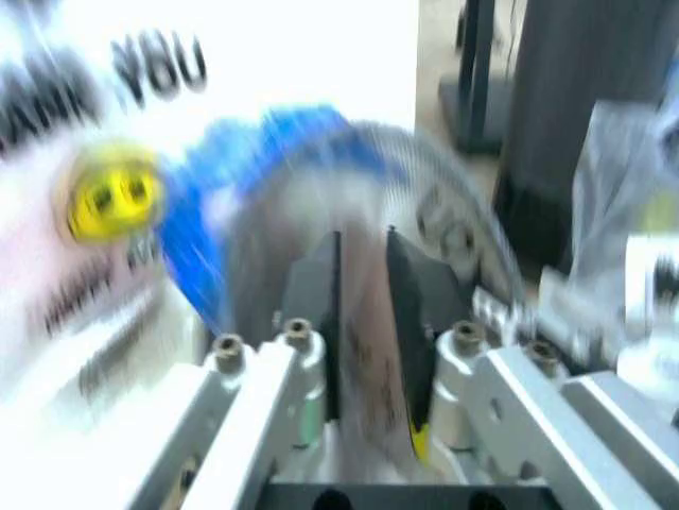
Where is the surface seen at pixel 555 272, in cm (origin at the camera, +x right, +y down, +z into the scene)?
(41.1, 2.0, 65.2)

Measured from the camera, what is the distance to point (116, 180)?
35.6 centimetres

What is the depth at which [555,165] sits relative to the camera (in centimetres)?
59.8

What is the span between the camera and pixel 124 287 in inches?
15.44

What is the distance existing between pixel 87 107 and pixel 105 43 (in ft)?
0.162

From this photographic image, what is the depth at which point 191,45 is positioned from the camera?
327mm

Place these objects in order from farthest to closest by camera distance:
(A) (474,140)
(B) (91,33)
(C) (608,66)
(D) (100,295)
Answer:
1. (A) (474,140)
2. (C) (608,66)
3. (D) (100,295)
4. (B) (91,33)

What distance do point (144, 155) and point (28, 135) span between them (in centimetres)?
9.0

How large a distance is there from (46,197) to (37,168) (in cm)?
2.0

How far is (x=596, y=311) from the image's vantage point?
542mm

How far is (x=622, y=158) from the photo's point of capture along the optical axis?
55.6cm

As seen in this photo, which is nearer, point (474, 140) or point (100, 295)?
point (100, 295)

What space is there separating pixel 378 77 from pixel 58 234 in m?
0.465

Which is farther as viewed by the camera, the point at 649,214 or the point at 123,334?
the point at 649,214

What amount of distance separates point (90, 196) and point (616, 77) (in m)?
0.705

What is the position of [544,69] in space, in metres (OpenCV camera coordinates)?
(0.335, -0.230, 0.558)

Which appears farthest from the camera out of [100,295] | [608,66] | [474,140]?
[474,140]

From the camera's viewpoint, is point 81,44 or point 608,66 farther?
point 608,66

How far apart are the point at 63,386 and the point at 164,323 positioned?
110 mm

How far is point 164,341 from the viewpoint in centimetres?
43.7

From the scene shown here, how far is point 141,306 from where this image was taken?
40.5 centimetres

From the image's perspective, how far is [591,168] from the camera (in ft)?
1.847

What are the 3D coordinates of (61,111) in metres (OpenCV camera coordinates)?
(-0.256, -0.102, 0.314)
